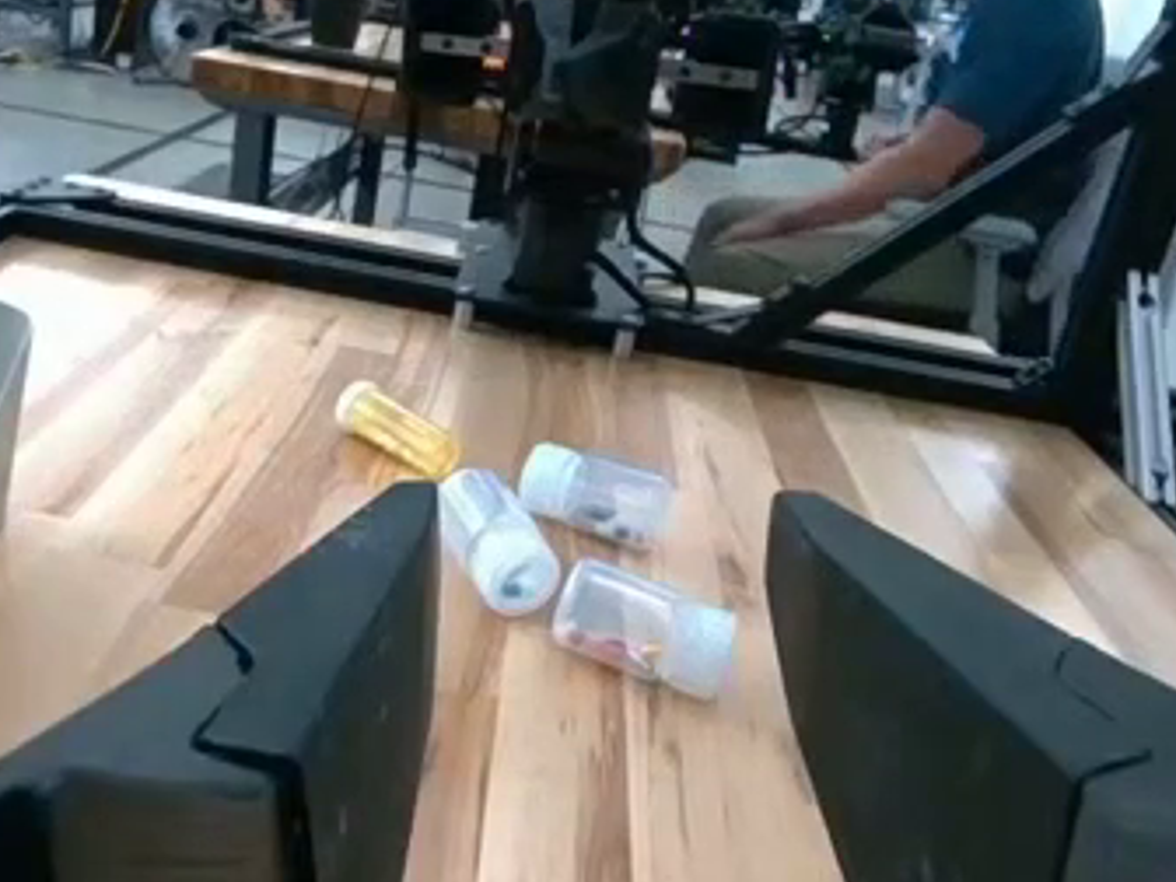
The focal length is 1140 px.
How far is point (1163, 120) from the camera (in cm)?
68.2
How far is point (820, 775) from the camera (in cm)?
9.3
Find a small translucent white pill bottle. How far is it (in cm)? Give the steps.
Position in the image: (635, 624)
Edge pixels: (560, 598), (730, 662)
Apparent size = √((730 - 560)² + (662 - 598)²) = 182 px
Actual size ≈ 6.6 cm
Depth = focal length × actual size / apparent size = 1140 × 6.6 / 182 = 41.3 cm
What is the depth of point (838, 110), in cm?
184.8
